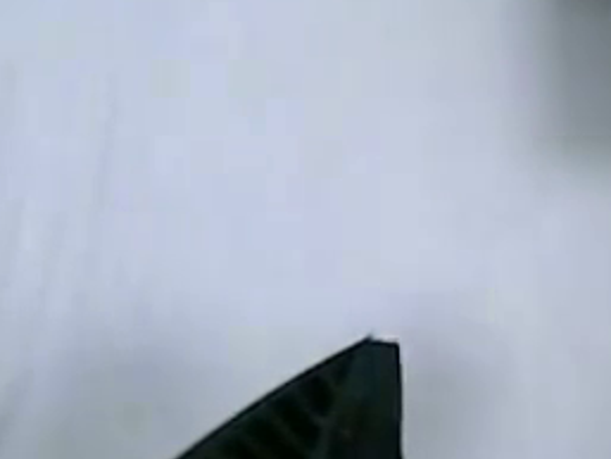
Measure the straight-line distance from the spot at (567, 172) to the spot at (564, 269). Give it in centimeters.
2.0 centimeters
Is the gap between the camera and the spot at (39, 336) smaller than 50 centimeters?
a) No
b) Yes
b)
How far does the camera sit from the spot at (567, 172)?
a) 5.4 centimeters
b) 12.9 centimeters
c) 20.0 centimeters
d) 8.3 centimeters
c)
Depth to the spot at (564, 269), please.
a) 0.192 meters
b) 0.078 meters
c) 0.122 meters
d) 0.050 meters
a)
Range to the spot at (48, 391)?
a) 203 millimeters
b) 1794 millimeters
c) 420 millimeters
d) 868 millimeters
a)
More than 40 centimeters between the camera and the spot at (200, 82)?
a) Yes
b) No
b)
